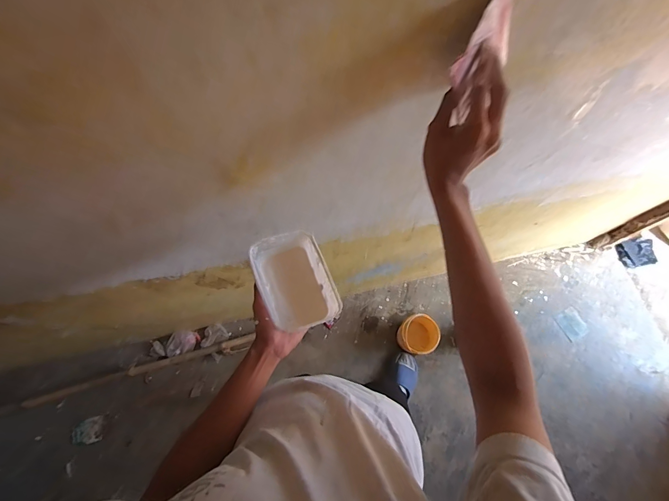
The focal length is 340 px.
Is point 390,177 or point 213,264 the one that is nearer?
point 390,177

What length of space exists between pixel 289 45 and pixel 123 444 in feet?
5.528

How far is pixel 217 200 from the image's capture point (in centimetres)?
59.9

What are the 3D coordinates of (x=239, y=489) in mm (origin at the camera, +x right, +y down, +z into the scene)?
(-83, 208, 296)

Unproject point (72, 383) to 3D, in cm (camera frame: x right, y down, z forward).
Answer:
(-109.4, 55.6, 142.6)

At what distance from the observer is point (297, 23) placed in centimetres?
34.5

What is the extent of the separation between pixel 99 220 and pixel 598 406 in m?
1.927

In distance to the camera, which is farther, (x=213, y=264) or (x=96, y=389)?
(x=96, y=389)

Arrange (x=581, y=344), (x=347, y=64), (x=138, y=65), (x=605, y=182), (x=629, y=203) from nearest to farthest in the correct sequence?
1. (x=138, y=65)
2. (x=347, y=64)
3. (x=605, y=182)
4. (x=629, y=203)
5. (x=581, y=344)

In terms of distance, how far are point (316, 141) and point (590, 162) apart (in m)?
0.709

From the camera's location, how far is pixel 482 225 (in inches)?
42.41

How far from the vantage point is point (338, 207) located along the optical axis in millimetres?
747

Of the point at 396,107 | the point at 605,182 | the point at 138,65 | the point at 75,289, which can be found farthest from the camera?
the point at 605,182

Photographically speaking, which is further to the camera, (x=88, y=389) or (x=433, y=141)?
(x=88, y=389)

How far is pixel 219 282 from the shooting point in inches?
40.38

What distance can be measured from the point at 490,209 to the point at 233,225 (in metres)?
0.706

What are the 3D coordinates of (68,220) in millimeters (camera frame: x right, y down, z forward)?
(-460, -52, 592)

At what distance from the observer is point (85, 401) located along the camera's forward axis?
143.1 cm

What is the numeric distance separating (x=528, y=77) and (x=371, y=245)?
641 mm

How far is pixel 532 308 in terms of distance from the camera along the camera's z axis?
160.8cm

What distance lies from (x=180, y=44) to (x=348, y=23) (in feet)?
0.565

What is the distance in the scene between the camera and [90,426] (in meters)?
1.406

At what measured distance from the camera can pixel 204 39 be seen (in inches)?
13.39
